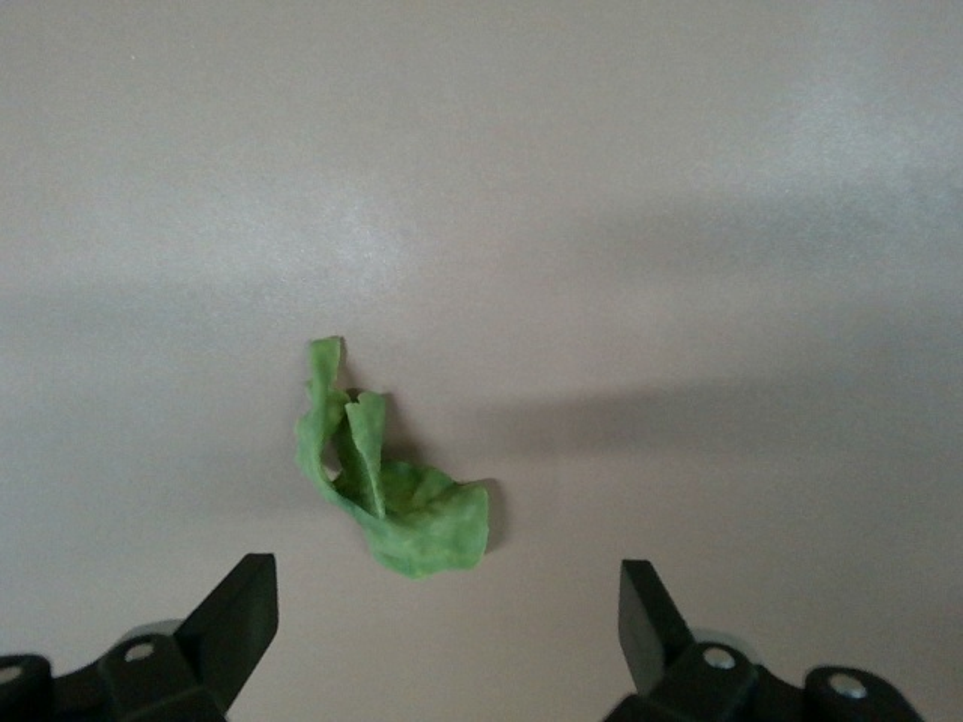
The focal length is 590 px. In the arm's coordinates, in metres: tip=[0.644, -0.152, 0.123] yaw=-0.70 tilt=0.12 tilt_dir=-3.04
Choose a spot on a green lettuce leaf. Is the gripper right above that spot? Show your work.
Green lettuce leaf: at (423, 519)
Spot straight below the gripper: (486, 448)
Error right in the image ≈ -0.026 m
Error up in the image ≈ -0.023 m
Image right, in the arm's axes = (cos(yaw), sin(yaw)) = (cos(-0.70), sin(-0.70)) = (0.765, -0.644)
Image up, in the arm's axes = (-sin(yaw), cos(yaw)) = (0.644, 0.765)
Move = error right * image right + error up * image up = -0.026 * (0.765, -0.644) + (-0.023) * (0.644, 0.765) = (-0.035, -0.001) m
Goal = tip + move = (0.644, -0.152) + (-0.035, -0.001) = (0.609, -0.153) m
Length of the move = sqrt((-0.035)^2 + (-0.001)^2) = 0.035 m
Lined up (within 0.02 m)? 0.035 >= 0.02, so no
